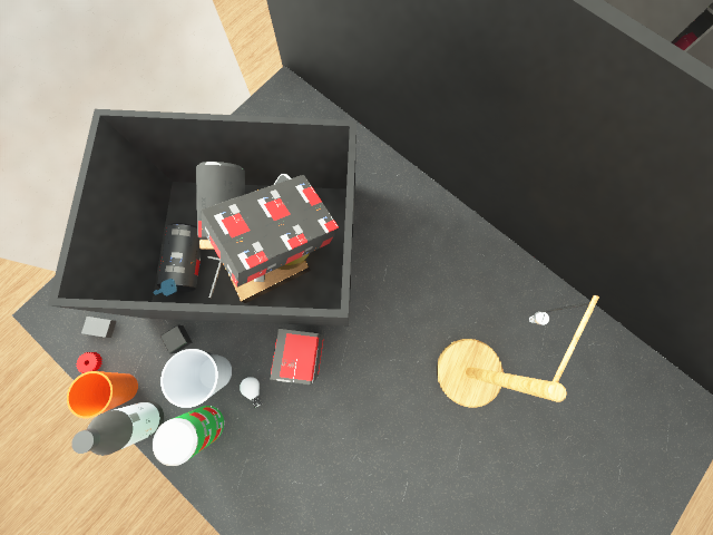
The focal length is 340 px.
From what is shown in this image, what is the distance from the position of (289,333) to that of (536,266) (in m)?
0.515

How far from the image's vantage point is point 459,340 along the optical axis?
66.0 cm

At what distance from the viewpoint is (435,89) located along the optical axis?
1.780 feet

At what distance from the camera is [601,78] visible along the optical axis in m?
0.367

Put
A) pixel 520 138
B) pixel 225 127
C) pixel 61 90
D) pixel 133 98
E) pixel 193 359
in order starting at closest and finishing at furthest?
1. pixel 520 138
2. pixel 225 127
3. pixel 193 359
4. pixel 61 90
5. pixel 133 98

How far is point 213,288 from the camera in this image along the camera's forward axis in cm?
67.8

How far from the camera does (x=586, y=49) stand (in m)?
0.355

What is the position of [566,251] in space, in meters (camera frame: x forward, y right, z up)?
(0.628, 0.385, 0.030)

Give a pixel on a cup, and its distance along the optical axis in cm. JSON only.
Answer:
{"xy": [194, 377], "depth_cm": 62.9}

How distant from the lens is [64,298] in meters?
0.469

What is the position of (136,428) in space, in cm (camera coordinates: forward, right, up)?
(55.1, -35.3, -25.8)

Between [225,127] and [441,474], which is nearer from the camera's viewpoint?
[225,127]

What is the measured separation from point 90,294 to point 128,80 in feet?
1.851

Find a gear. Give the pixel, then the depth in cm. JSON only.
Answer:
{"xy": [89, 362], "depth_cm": 63.8}

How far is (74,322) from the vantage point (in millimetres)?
667

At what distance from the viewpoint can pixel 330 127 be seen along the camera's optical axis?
0.528 m

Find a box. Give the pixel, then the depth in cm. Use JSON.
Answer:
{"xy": [296, 357], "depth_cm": 53.5}

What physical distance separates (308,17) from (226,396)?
708 mm

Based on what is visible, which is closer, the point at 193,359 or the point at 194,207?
the point at 193,359

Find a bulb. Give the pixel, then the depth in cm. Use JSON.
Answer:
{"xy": [251, 390], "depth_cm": 61.4}

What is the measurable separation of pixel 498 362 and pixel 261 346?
0.454m
